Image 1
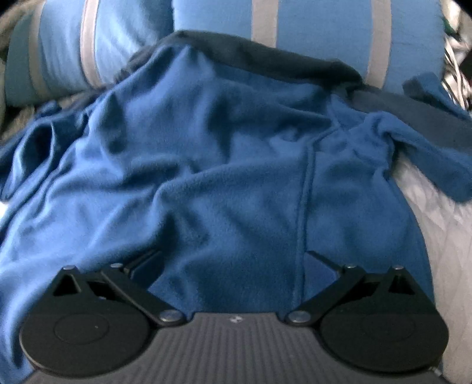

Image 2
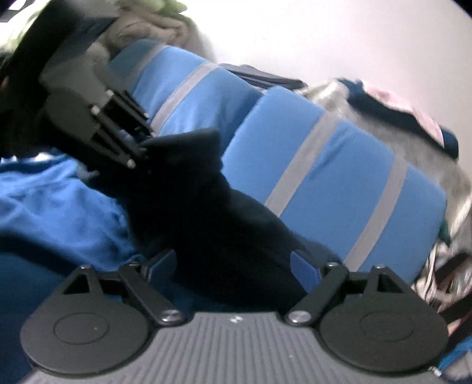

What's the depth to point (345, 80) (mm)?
571 mm
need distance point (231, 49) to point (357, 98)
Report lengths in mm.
645 mm
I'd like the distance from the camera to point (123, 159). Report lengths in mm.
138 mm
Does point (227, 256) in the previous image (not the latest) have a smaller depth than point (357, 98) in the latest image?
yes
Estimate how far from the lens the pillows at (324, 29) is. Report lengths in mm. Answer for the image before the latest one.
273 mm
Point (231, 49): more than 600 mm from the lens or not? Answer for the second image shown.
yes
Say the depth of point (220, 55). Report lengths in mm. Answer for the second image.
875 mm
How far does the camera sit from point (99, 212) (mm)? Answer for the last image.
276 mm
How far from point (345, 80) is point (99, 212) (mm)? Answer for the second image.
748 mm
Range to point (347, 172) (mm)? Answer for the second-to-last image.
195 mm
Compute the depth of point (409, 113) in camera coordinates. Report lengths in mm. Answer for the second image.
430 mm
